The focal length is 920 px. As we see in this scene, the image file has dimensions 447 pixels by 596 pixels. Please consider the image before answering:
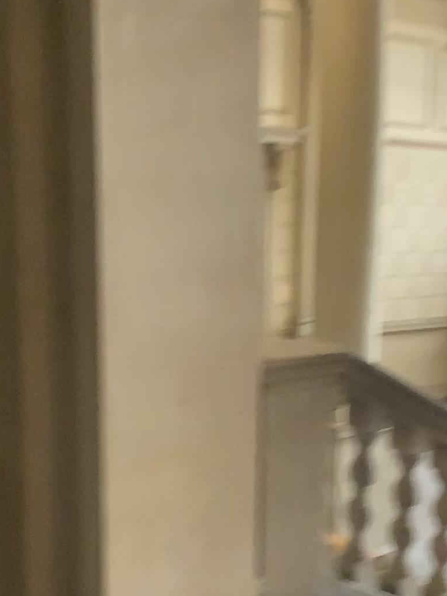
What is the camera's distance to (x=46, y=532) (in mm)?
2586

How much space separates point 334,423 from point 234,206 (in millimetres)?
1109

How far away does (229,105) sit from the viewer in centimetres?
265

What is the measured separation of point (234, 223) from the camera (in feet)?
8.79

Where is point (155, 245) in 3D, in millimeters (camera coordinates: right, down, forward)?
(-184, -141, 2526)

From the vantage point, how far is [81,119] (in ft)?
8.20

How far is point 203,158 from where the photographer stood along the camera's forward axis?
261 cm

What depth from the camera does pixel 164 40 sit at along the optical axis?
251 cm

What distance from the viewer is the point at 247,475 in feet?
9.16

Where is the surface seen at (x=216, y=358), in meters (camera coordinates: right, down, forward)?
(-0.02, 0.18, 2.69)

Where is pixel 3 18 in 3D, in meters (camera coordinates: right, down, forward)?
(-0.57, -0.72, 2.47)

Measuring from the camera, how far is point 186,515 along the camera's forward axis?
8.71 feet

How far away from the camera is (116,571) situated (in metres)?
2.54
